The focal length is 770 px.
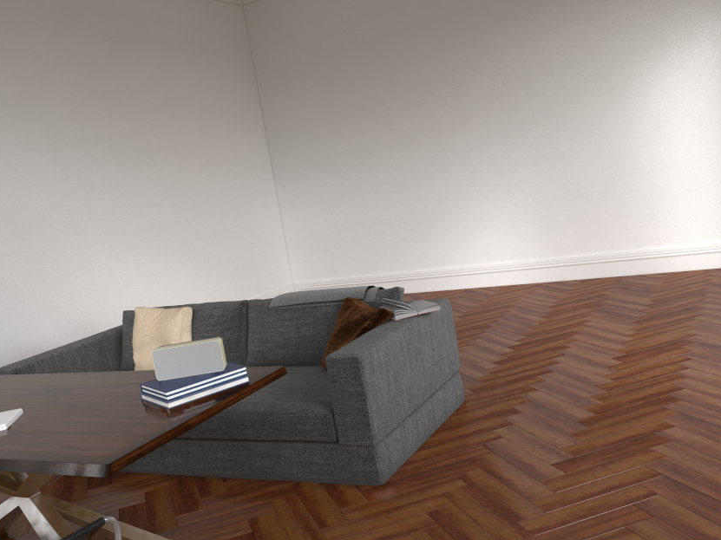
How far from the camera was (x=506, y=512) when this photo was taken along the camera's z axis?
3.19 meters

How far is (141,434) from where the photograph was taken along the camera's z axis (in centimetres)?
253

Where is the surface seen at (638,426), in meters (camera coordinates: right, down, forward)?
(1.39, 0.78, 3.88)

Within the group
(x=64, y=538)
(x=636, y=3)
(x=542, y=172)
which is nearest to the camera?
(x=64, y=538)

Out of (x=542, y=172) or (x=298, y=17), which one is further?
(x=298, y=17)

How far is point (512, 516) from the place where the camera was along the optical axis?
124 inches

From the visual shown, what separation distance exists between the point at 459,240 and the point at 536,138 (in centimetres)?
138

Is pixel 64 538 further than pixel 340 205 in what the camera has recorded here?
No

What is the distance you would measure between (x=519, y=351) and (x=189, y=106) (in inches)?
179

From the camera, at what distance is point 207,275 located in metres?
8.17

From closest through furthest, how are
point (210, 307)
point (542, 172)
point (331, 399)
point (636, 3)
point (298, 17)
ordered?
point (331, 399)
point (210, 307)
point (636, 3)
point (542, 172)
point (298, 17)

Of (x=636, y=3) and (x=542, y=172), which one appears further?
(x=542, y=172)

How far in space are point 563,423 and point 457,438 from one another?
0.56 m

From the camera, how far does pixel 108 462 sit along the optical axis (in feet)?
7.56

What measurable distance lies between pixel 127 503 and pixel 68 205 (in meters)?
3.44

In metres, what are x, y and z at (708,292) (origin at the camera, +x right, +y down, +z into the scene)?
(2.90, 0.19, 6.49)

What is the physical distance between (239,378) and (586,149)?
5733 millimetres

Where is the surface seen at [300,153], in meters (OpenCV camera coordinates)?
(-0.72, -1.39, 9.22)

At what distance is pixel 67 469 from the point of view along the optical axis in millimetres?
2361

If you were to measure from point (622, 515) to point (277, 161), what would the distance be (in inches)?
278

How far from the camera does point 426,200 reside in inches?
339

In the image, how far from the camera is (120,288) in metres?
7.04

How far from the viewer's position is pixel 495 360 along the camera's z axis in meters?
5.50
